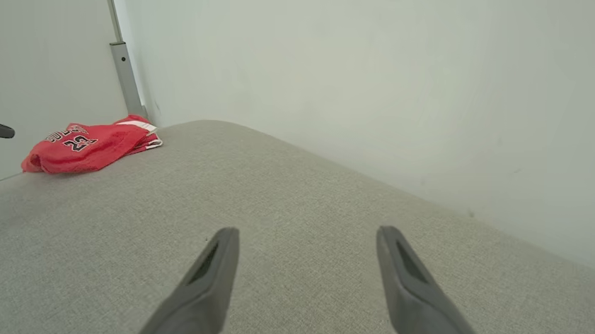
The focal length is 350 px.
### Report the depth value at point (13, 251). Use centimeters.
Somewhere near 31.0 centimeters.

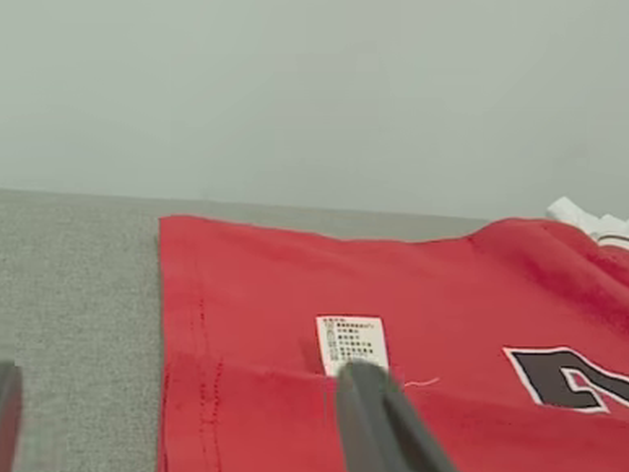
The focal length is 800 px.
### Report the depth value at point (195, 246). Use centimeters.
Somewhere near 37.3 centimeters.

